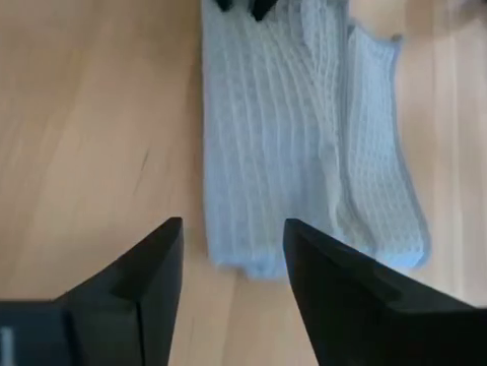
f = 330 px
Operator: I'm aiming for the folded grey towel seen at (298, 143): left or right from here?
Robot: Right
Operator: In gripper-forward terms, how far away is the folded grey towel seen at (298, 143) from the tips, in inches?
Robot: 3.1 in
